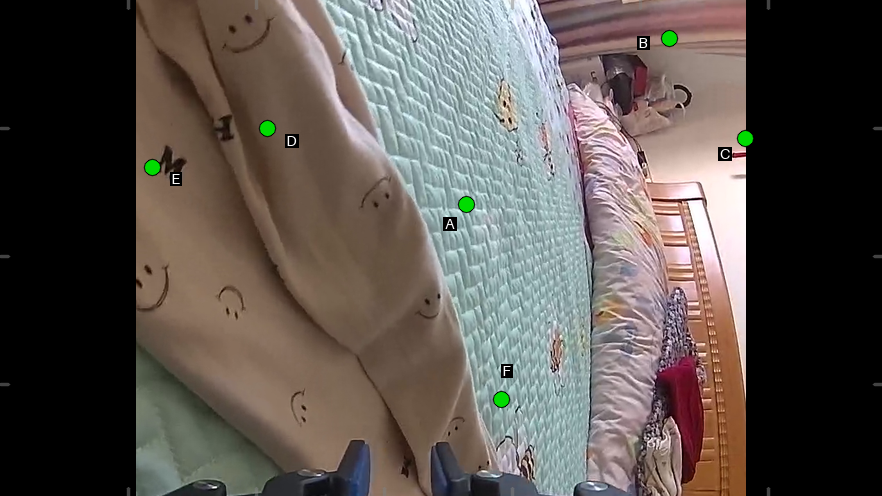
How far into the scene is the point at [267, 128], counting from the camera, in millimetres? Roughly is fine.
147 mm

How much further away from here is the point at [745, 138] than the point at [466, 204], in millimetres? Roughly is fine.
1840 mm

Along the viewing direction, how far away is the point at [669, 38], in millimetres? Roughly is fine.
2213 mm

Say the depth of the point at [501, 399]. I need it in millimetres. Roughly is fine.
388 mm

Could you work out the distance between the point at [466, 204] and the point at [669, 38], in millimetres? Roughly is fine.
2483 mm

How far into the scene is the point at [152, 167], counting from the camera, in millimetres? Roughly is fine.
111 mm

